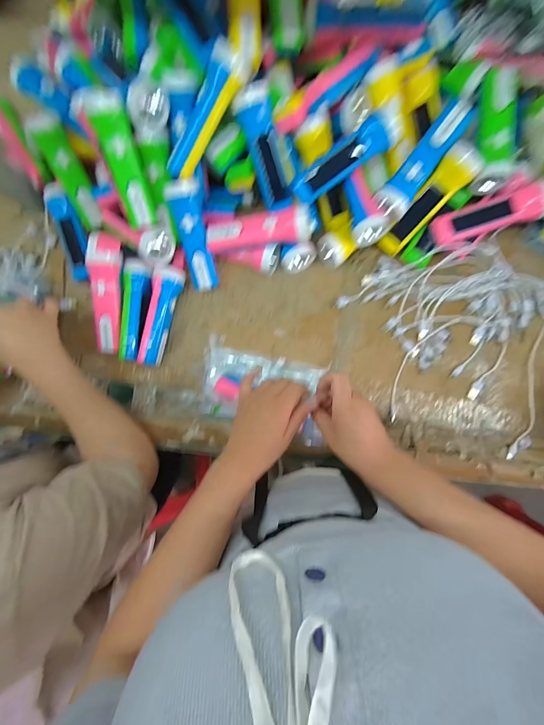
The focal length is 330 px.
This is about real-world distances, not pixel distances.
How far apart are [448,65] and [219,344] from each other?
0.566m

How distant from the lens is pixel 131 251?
1.857 ft

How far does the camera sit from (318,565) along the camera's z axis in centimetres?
21.2

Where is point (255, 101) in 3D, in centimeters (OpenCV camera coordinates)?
(-2.3, -35.8, 44.9)

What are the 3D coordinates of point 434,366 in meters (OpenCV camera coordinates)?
(0.270, 0.007, 0.546)

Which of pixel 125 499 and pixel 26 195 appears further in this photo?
pixel 26 195

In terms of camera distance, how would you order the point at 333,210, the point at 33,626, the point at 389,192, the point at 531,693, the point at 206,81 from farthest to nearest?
the point at 333,210
the point at 389,192
the point at 206,81
the point at 33,626
the point at 531,693

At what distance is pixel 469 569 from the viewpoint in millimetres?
207

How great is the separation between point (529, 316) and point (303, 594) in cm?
56.4

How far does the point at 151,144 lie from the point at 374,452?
527mm

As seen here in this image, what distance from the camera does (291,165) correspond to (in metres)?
0.514

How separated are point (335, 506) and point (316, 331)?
298 mm

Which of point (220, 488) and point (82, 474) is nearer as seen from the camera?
point (220, 488)

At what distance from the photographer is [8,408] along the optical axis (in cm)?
59.3

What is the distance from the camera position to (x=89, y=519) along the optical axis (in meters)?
0.408

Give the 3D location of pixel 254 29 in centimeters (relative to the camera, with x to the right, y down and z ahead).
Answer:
(-2.4, -45.9, 45.3)

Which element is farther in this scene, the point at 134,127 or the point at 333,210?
the point at 333,210

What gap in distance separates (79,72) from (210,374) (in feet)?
1.680

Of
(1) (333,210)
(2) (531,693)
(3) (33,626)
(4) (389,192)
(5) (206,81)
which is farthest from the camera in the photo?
(1) (333,210)

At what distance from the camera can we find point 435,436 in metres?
0.533

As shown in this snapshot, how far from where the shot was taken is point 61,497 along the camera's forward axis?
410 mm

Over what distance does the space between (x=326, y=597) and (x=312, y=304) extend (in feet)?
1.479

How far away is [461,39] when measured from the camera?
57.4cm
